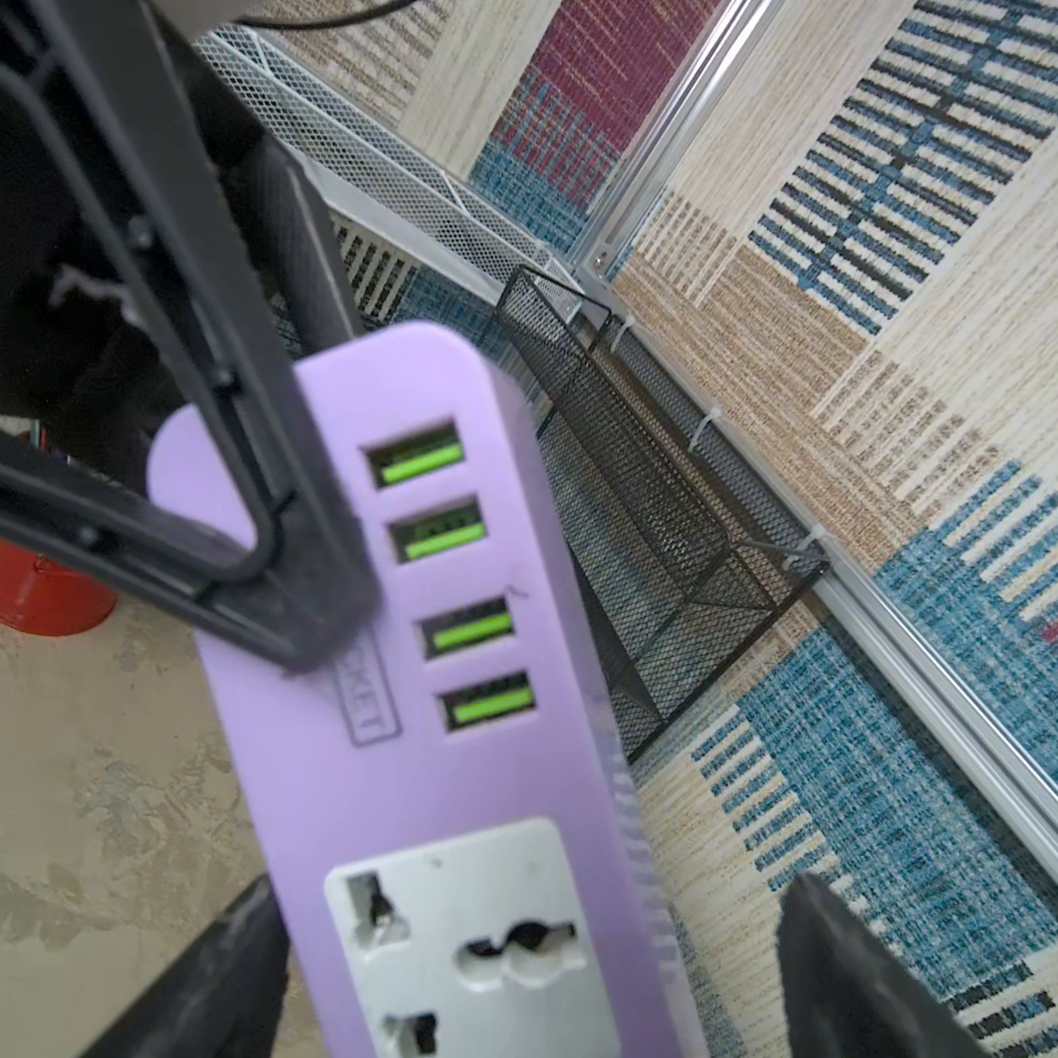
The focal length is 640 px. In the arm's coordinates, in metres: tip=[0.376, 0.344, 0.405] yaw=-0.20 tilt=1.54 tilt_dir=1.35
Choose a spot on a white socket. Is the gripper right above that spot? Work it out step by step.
White socket: pixel (473, 1017)
Where the gripper would land: (541, 922)
Error right in the image ≈ -0.007 m
Error up in the image ≈ -0.013 m
Image right, in the arm's axes = (cos(yaw), sin(yaw)) = (cos(-0.20), sin(-0.20)) = (0.980, -0.199)
Image up, in the arm's axes = (-sin(yaw), cos(yaw)) = (0.199, 0.980)
Move = error right * image right + error up * image up = -0.007 * (0.980, -0.199) + (-0.013) * (0.199, 0.980) = (-0.009, -0.011) m
Target = tip + move = (0.376, 0.344) + (-0.009, -0.011) = (0.367, 0.333) m
Length of the move = sqrt((-0.009)^2 + (-0.011)^2) = 0.014 m
Lined up (within 0.02 m)? 0.014 < 0.02, so yes
